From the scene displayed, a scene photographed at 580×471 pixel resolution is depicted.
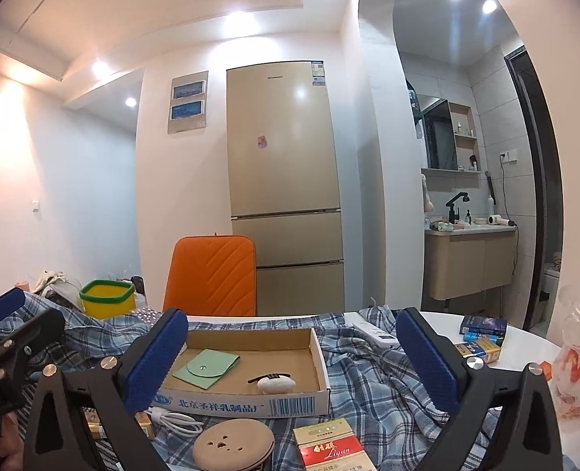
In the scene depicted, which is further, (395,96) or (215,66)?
(215,66)

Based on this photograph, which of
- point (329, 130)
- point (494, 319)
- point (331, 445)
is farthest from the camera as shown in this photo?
point (329, 130)

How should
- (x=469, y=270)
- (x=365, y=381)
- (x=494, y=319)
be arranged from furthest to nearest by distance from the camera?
(x=469, y=270)
(x=494, y=319)
(x=365, y=381)

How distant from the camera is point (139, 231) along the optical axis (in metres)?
1.709

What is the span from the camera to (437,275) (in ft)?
4.196

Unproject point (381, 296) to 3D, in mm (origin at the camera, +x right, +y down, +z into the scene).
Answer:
(527, 354, 1342)

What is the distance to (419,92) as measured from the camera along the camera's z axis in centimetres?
157.4

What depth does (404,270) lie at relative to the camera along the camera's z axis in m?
1.257

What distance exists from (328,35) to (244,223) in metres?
1.700

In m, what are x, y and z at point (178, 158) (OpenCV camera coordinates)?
(-0.821, -0.566, 1.653)

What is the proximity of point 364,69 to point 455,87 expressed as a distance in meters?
1.113

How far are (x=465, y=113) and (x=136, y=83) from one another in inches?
120.65

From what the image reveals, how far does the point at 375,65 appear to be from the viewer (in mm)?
1156

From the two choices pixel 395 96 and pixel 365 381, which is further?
pixel 395 96

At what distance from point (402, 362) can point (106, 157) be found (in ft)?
11.969

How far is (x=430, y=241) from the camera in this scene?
1.297m

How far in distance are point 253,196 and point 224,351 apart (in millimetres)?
858

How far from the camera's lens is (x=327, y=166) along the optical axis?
114.7cm

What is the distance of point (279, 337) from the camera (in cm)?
40.6

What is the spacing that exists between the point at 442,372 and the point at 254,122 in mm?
1245

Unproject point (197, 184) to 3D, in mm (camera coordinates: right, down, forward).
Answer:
(-662, -365, 1670)

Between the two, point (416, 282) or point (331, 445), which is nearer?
point (331, 445)

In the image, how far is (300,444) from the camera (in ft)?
0.570
